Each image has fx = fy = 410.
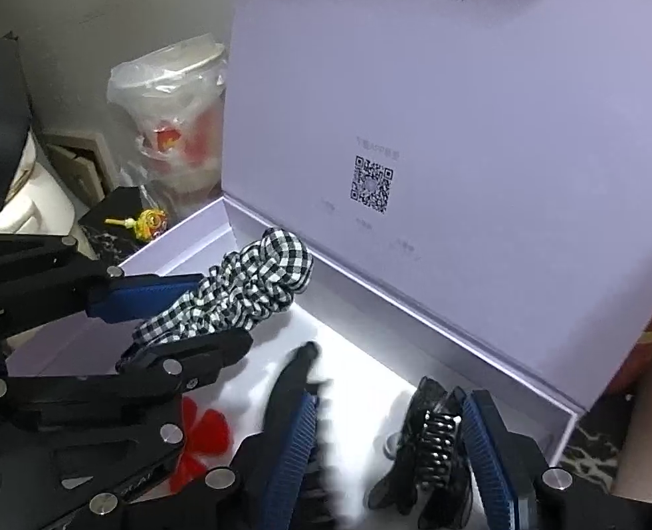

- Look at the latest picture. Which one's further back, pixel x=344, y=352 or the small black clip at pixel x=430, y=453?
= pixel x=344, y=352
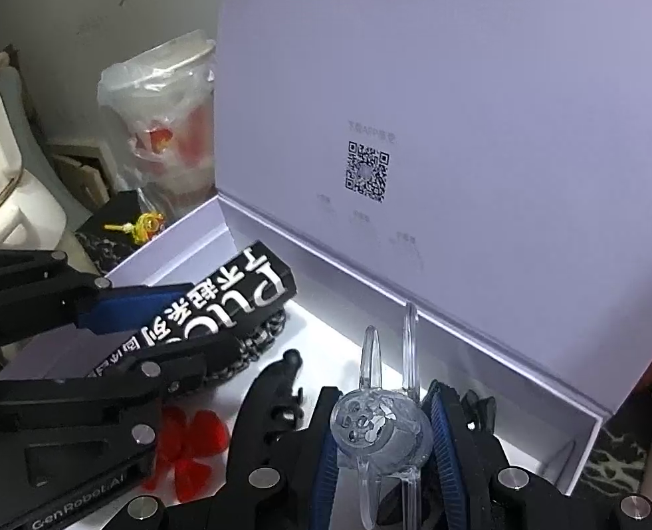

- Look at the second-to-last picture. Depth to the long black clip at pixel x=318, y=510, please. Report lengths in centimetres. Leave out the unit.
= 16.0
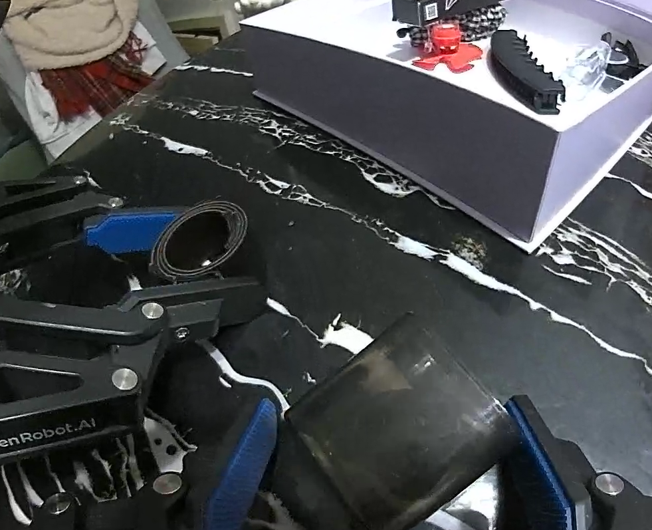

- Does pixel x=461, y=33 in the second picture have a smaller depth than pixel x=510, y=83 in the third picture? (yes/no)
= Yes
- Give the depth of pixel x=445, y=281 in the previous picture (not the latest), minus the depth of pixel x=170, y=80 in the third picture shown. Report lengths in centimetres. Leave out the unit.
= -21.5
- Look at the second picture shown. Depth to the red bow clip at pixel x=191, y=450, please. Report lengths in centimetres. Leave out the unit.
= 17.0
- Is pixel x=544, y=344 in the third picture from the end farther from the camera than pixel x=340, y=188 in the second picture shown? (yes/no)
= No
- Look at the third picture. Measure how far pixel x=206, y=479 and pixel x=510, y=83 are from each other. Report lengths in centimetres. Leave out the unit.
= 25.9
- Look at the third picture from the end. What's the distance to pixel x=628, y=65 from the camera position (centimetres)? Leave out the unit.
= 7.7
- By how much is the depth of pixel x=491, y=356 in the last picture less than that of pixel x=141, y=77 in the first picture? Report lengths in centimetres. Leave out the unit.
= 11.0
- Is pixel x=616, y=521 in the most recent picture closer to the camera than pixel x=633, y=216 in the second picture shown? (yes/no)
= Yes
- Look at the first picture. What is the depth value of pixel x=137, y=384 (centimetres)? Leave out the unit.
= 11.5
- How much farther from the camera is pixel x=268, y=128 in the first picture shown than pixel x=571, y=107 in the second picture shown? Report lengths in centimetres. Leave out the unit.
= 10.9
